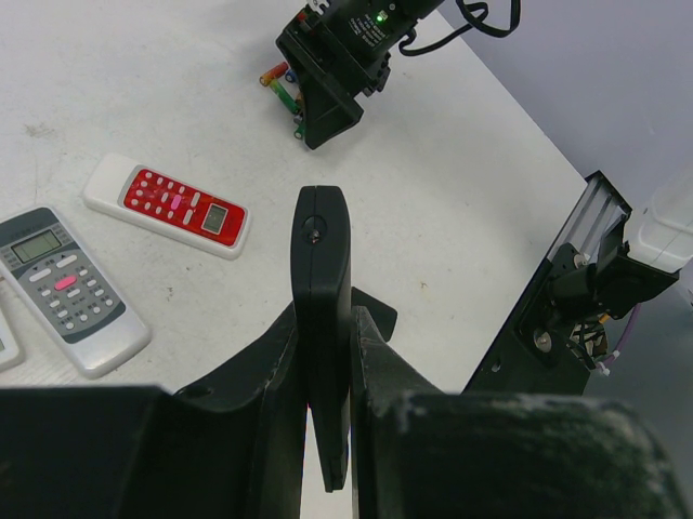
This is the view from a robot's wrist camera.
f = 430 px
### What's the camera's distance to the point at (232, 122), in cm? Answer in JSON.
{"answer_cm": 43.7}

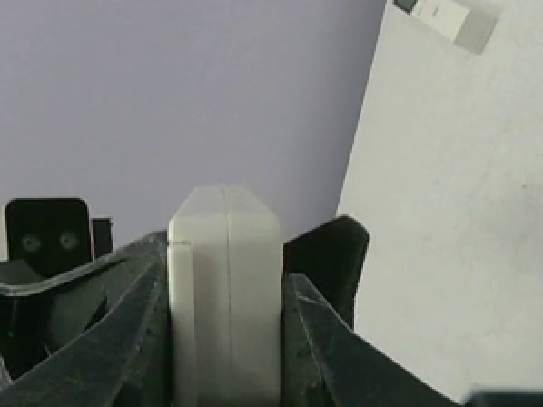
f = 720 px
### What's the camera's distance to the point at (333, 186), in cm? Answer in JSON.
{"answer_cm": 81.1}

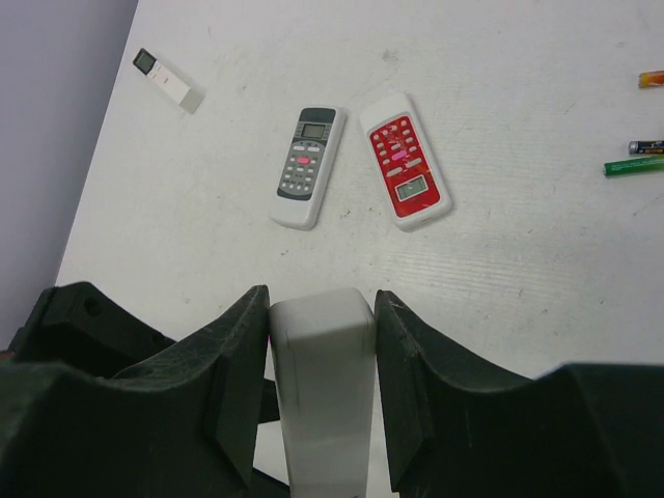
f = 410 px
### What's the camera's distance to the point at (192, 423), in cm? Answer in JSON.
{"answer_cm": 6.6}

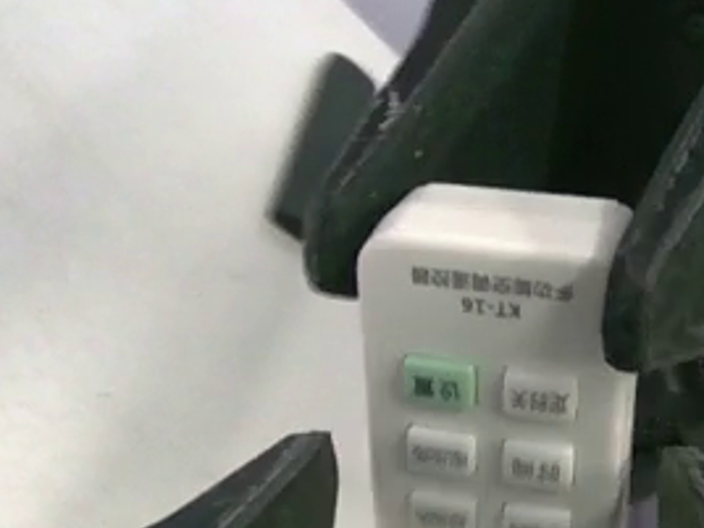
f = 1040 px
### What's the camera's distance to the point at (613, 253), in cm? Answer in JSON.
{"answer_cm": 12.3}

